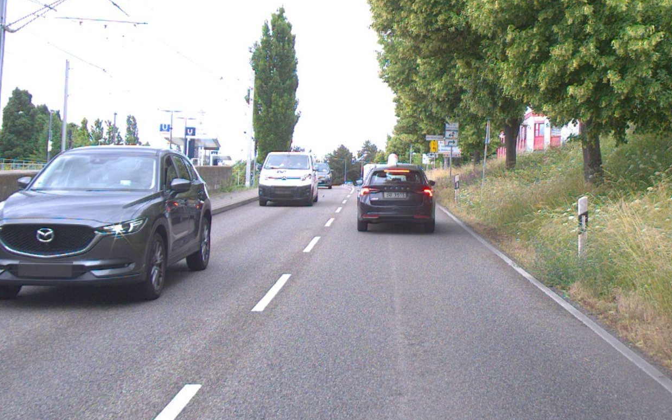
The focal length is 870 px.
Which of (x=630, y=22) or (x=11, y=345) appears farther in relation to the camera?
(x=630, y=22)

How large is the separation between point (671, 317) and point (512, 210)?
450 inches

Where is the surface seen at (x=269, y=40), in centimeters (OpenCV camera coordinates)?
(-481, -1170, 6322)

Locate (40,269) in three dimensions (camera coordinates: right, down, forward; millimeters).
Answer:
(-3224, 612, 9927)

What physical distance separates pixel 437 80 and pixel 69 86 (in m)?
34.2

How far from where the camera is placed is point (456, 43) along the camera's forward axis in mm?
18776

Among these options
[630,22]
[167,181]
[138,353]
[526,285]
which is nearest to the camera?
[138,353]

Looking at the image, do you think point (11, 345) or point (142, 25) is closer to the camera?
point (11, 345)

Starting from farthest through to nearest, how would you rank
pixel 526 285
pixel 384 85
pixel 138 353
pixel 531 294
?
pixel 384 85 → pixel 526 285 → pixel 531 294 → pixel 138 353

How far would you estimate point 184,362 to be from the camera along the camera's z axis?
6.95m

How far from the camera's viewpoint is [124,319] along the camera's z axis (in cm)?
879

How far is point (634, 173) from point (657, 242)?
8.95 meters

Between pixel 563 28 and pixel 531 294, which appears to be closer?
pixel 531 294

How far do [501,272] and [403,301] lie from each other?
3.16m

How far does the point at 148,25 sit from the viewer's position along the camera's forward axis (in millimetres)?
28528

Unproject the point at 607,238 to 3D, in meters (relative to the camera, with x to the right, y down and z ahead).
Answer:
(3.41, 0.34, 10.75)

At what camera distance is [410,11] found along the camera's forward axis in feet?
60.3

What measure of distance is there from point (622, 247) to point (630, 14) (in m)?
5.75

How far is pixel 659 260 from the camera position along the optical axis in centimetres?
843

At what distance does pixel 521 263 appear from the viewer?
13638 millimetres

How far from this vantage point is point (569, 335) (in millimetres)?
7930

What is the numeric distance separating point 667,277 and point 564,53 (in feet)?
22.2

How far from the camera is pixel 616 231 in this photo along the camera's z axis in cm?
1058
